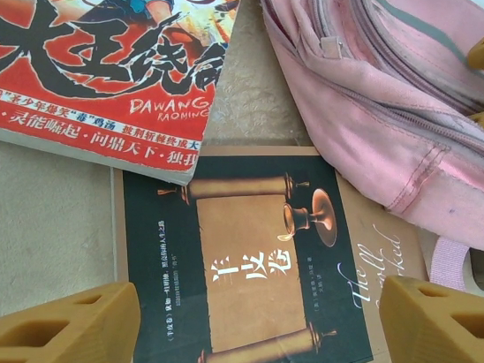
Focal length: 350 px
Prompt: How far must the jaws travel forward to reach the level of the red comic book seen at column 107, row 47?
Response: roughly 13.6 cm

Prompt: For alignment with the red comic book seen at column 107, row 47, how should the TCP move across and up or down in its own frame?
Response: left: 8.5 cm and up: 4.8 cm

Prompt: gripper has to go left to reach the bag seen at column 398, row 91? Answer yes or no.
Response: no

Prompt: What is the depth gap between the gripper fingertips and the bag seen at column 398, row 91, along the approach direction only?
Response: roughly 12.7 cm

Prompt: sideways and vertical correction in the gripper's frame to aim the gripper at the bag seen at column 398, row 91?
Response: right: 8.2 cm and up: 2.5 cm

